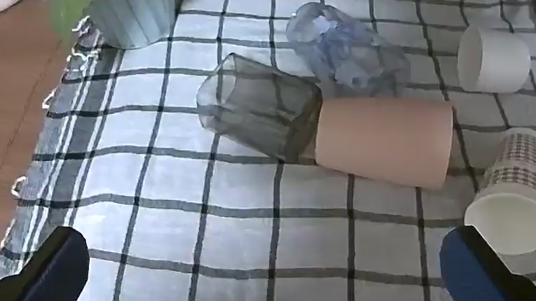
Operator: Looking from the camera, where would a wedge on the tan paper cup at (385,139) stop it from drifting sideways into the small white cup at (492,58), left or right?
Robot: right
Operator: Which half, bottom or top, does the plaid paper cup at (513,192) occupy after the frame is given a three-quarter turn anticlockwise?
Robot: bottom
Operator: A horizontal scan of the image sees the small white cup at (492,58) before the tan paper cup at (385,139). At which edge, right or left, does the scan finish?
Robot: left
